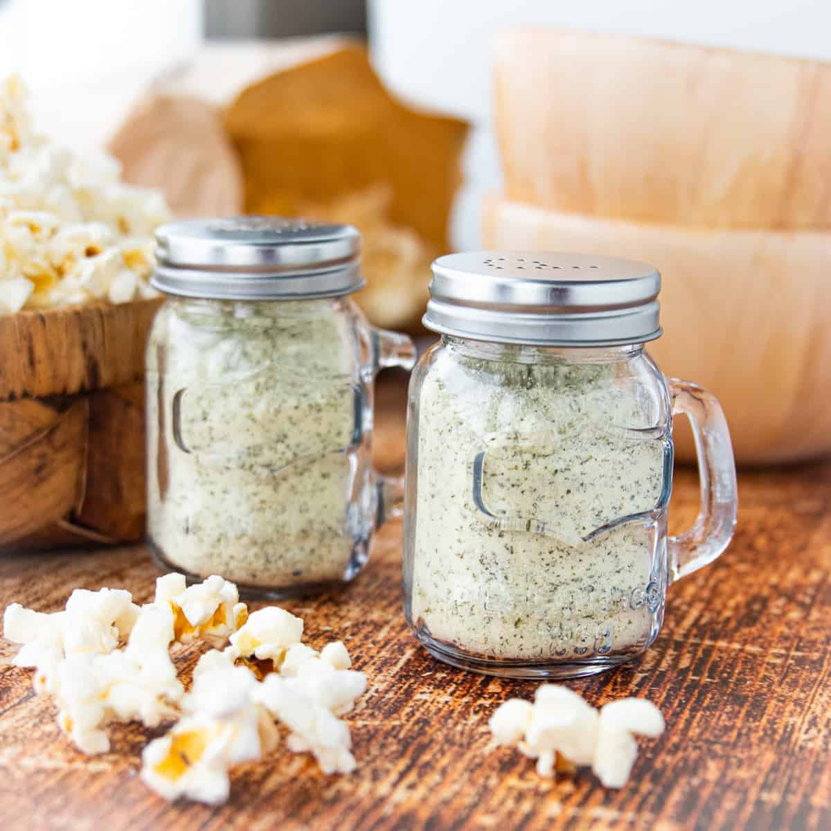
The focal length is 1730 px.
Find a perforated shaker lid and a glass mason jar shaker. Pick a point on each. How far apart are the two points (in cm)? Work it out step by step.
Perforated shaker lid: at (543, 299), depth ~ 32.1 cm
Glass mason jar shaker: at (550, 468), depth ~ 32.5 cm
Difference in the image plane ~ 3.1 cm
Depth difference = 32.5 - 32.1 = 0.4 cm
Total distance = sqrt(difference in the image plane**2 + depth difference**2) = sqrt(3.1**2 + 0.4**2) = 3.1 cm
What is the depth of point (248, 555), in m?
0.369
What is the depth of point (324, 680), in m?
0.315
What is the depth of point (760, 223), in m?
0.434
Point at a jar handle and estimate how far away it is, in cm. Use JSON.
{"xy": [710, 479], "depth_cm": 36.3}
